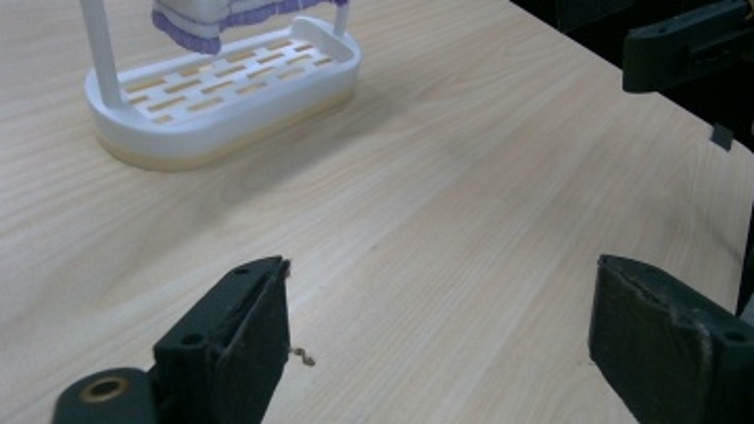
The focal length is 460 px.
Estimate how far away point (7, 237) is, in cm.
17.9
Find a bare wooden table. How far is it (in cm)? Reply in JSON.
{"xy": [454, 197], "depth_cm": 27.5}
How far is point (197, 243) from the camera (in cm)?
20.2
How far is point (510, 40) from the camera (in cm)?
44.9
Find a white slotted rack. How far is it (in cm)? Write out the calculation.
Location: (222, 88)
Opposite edges: (83, 85), (353, 87)
Apparent size = sqrt((353 - 83)^2 + (87 - 85)^2) = 270 px
Real size: about 14.6 cm
Depth = focal length * real size / apparent size = 460 * 14.6 / 270 = 24.9 cm
